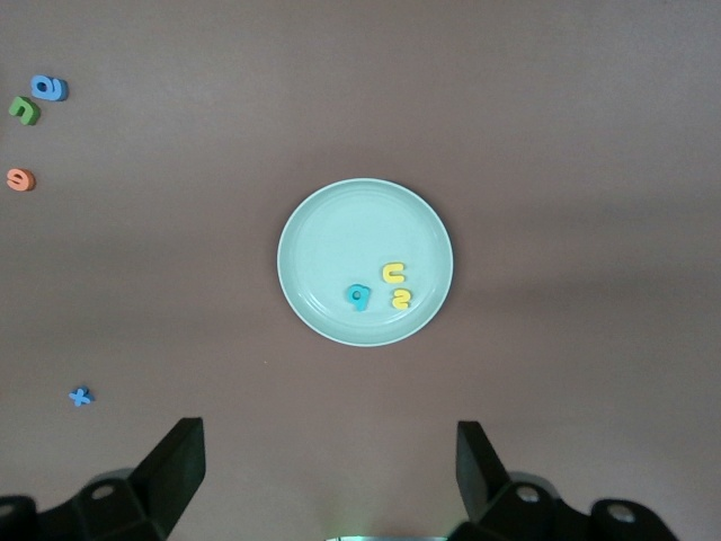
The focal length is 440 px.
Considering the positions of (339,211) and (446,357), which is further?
(446,357)

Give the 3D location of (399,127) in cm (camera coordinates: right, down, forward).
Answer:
(3.9, -15.4, 46.6)

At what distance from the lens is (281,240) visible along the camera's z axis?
488 millimetres

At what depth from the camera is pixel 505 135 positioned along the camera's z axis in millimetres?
461

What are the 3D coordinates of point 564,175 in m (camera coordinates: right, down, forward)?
(0.218, -0.105, 0.468)

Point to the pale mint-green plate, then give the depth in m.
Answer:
(328,225), 0.501 m

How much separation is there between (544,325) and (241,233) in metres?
0.378

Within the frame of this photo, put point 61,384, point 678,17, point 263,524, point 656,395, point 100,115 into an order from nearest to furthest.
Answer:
point 678,17 < point 100,115 < point 656,395 < point 61,384 < point 263,524

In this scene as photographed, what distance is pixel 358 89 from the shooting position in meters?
0.457

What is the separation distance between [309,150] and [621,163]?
33.6 cm

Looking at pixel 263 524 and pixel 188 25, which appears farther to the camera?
pixel 263 524

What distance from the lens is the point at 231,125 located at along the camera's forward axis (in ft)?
1.568

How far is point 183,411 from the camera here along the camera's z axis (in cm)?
60.1

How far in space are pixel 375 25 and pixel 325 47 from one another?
0.056 m

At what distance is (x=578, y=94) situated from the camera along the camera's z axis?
1.454 feet

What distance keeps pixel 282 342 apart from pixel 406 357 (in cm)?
15.8

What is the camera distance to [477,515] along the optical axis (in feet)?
0.392

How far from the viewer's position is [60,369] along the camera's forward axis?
1.947 feet
